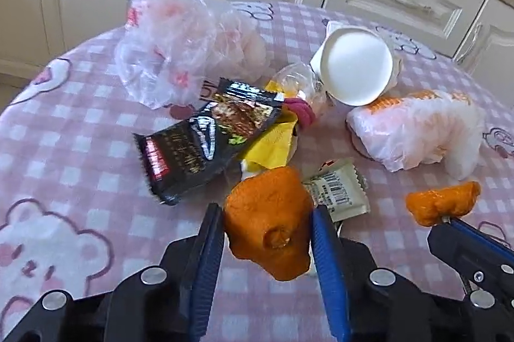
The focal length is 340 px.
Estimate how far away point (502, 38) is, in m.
0.769
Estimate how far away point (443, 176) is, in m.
0.239
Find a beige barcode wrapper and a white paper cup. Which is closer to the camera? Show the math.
Beige barcode wrapper: pixel (338, 193), depth ~ 18.4 cm
White paper cup: pixel (357, 70), depth ~ 22.1 cm
Depths: 18.4 < 22.1
Answer: beige barcode wrapper
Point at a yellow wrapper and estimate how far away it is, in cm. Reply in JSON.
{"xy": [272, 146], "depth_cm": 18.0}
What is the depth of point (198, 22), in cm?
23.1
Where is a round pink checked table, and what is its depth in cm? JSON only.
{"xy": [59, 168], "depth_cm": 17.1}
